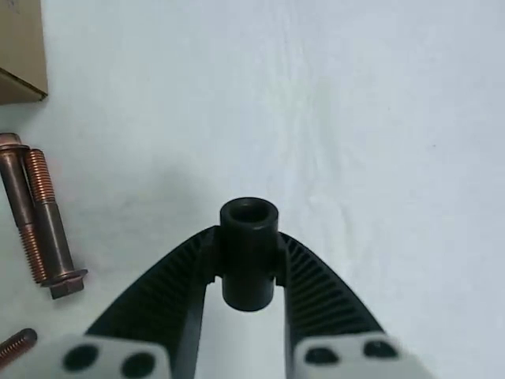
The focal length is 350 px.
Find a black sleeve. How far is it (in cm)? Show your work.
Location: (249, 268)
Endpoints: (252, 197), (252, 311)
Size in pixels = 311 − 197 = 114 px
Real size ≈ 4.3 cm
Distance = focal length × real size ÷ size in pixels = 350 × 4.3 ÷ 114 = 13.2 cm
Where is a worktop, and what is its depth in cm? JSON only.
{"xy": [355, 118], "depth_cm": 18.2}
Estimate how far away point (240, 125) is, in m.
0.18
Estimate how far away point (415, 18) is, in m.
0.18
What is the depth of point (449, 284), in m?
0.18
